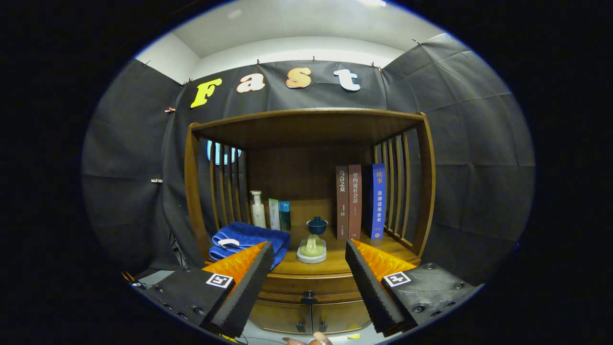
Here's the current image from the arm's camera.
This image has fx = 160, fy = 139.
Operator: If you measured from the camera, would the teal bottle @ (285, 215) or the greenish stand @ (312, 249) be closer? Answer in a sentence.
Robot: The greenish stand is nearer the lens.
Operator: i need the depth for pixel (402, 122)
Answer in mm. Answer in a sentence.
Robot: I'd say 296 mm.
Operator: Depth of the wooden cabinet @ (309, 191) from the viewer (mm)? Tell me briefly.
Robot: Estimated at 627 mm.
Operator: What's the camera depth reading for the countertop @ (335, 261) (mm)? Answer in a sentence.
Robot: The countertop @ (335, 261) sits about 330 mm away.
Operator: Checking: how far is pixel (200, 171) from my camera right now (mm)? Tell me briefly.
Robot: Depth: 903 mm.
Operator: Measure the straight-line distance from the greenish stand @ (312, 249) to the countertop @ (335, 261). Answer in mm. Tell me briefly.
Robot: Close to 68 mm.
Operator: I want to know how far pixel (429, 120) is from the camera. Answer in mm. Tell me briefly.
Robot: Somewhere near 707 mm.
Operator: What's the depth of pixel (201, 127) in this frame (mm)? Tell me briefly.
Robot: 278 mm from the camera.
